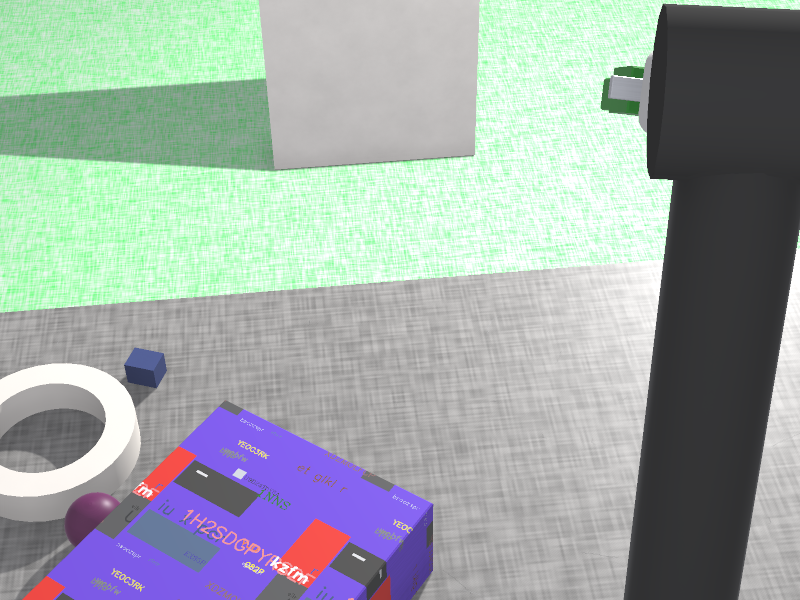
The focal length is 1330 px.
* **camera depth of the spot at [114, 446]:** 32.4 in
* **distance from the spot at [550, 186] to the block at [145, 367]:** 55.0 in
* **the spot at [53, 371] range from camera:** 34.3 in
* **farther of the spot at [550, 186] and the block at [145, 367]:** the spot at [550, 186]
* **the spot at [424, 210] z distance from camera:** 84.7 in
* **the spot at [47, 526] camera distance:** 31.8 in
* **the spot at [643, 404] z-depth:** 34.5 in
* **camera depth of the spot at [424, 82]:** 84.5 in
